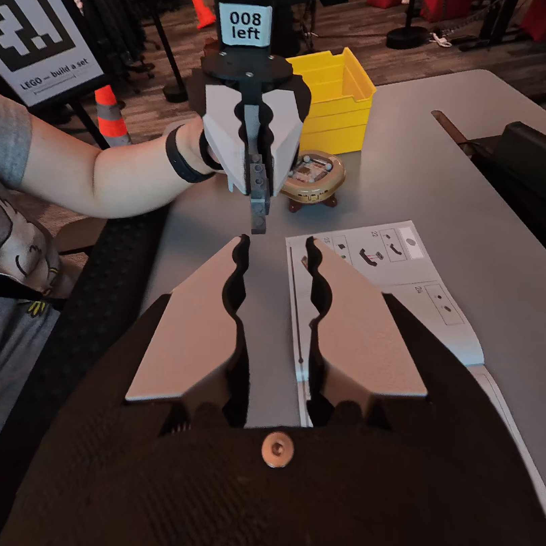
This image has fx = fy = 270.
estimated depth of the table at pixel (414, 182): 405mm
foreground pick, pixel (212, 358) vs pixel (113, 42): Pixel (212, 358)
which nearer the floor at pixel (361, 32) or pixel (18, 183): Pixel (18, 183)
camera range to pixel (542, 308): 270mm
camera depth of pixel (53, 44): 613mm
